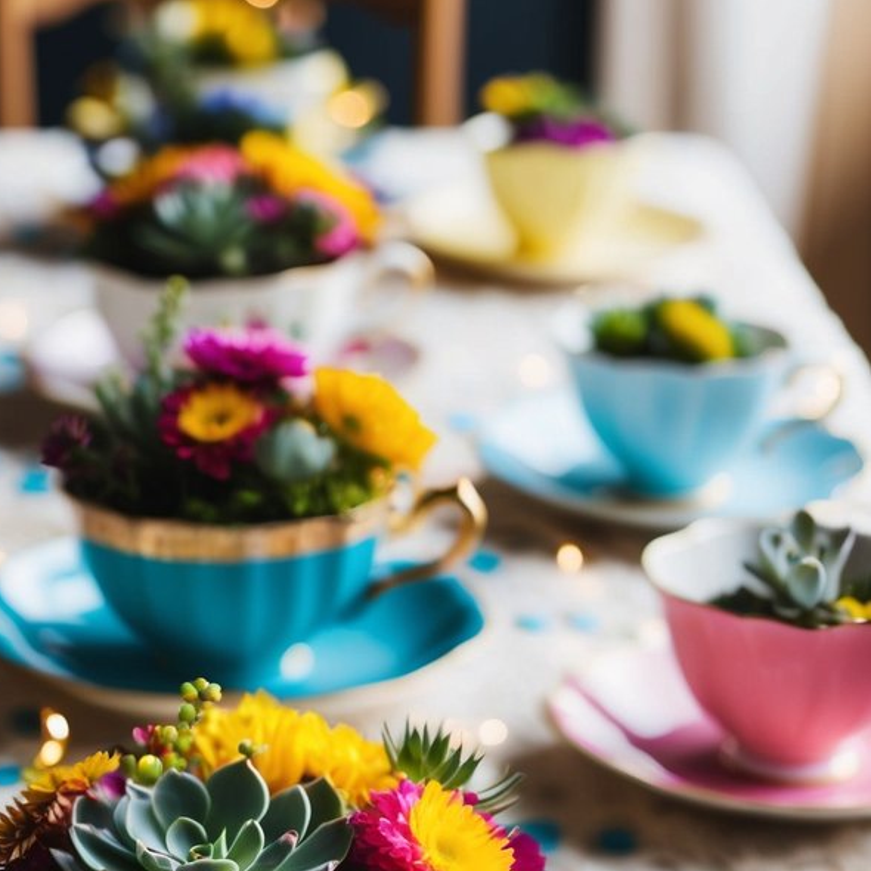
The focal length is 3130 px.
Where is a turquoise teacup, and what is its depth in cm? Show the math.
Position in the image: (254, 576)
Endpoints: (107, 603), (480, 533)
Size in the image = √((480 − 107)² + (603 − 533)²) = 380 px
Actual size ≈ 10.6 cm
Distance = focal length × actual size ÷ size in the image = 3130 × 10.6 ÷ 380 = 87.3 cm
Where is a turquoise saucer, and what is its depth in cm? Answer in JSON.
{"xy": [136, 678], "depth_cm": 90.0}
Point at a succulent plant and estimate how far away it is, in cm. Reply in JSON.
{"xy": [200, 861], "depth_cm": 62.9}
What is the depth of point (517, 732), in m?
0.89
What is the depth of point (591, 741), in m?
0.87
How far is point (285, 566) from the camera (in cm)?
87.0
